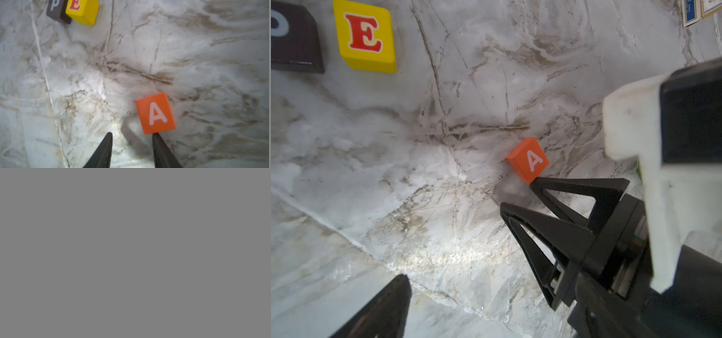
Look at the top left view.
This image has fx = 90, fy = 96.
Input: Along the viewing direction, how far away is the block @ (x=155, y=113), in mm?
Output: 84 mm
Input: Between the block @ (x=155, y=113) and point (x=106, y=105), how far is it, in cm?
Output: 6.2 cm
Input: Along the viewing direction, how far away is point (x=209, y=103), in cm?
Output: 8.5 cm
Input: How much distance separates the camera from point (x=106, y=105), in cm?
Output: 11.7 cm
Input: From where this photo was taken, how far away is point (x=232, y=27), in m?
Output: 0.082 m
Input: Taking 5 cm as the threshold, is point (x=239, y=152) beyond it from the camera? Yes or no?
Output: yes
